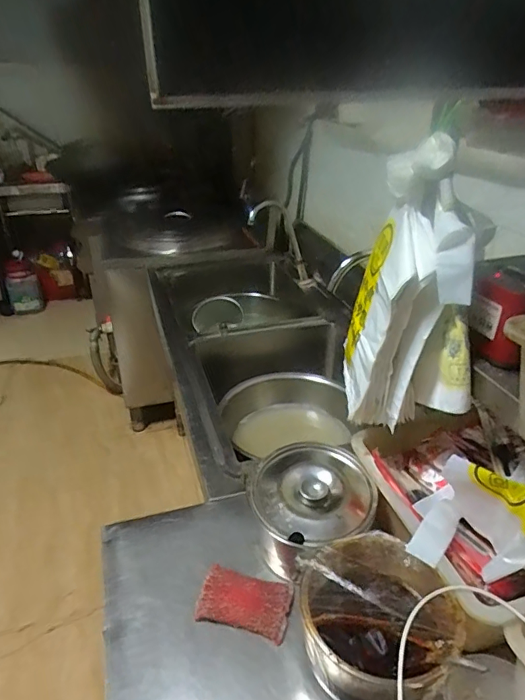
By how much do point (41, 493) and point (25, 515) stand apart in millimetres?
113

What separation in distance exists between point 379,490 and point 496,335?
10.08 inches

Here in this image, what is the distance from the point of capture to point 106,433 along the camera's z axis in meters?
2.157

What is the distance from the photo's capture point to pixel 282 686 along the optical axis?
568mm

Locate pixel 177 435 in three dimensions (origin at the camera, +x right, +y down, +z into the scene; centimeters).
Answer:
(-36.1, 36.1, 208.8)

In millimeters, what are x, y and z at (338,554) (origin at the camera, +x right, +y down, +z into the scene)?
(97, 259, 624)

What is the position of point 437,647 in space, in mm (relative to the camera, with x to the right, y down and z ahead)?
(185, 313, 519)

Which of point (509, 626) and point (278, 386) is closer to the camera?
point (509, 626)

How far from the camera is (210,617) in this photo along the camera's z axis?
0.632 metres

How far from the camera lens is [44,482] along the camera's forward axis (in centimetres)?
192.4

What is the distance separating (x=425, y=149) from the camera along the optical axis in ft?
1.919

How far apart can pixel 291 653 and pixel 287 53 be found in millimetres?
715

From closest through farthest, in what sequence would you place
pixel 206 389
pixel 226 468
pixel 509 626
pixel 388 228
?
pixel 509 626 < pixel 388 228 < pixel 226 468 < pixel 206 389

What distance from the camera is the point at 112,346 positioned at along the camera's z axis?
2415 mm

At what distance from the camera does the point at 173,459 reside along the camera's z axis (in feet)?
6.723

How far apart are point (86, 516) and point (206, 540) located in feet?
3.931

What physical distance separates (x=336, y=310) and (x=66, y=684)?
1.212 metres

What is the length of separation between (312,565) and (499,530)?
22.1 cm

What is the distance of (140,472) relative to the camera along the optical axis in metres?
2.084

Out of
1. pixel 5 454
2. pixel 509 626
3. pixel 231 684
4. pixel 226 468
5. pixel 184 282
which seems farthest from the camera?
pixel 5 454

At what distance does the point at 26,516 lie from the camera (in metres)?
1.780

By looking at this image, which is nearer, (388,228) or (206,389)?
(388,228)
